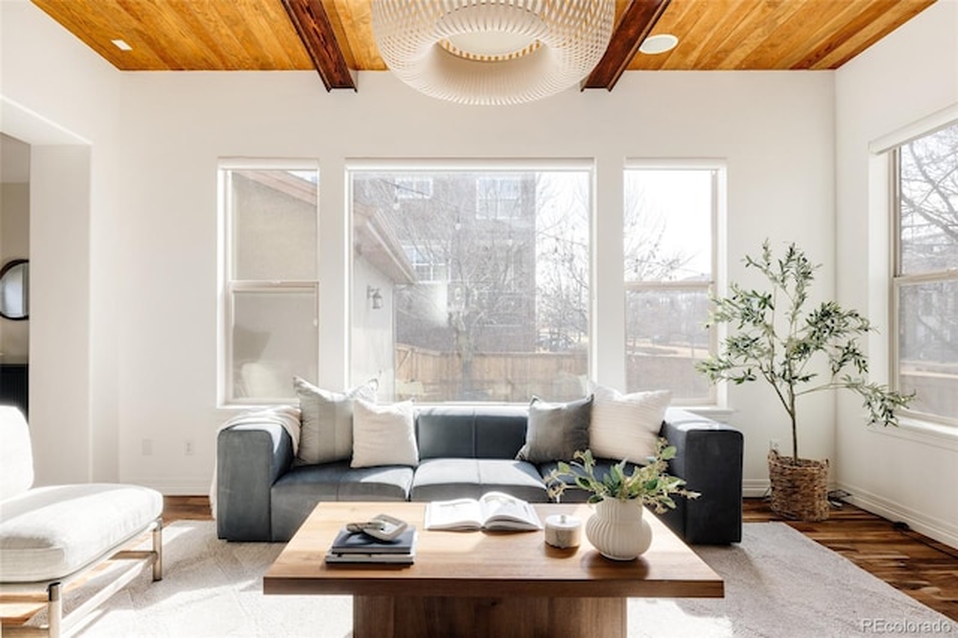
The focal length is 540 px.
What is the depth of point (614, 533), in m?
1.770
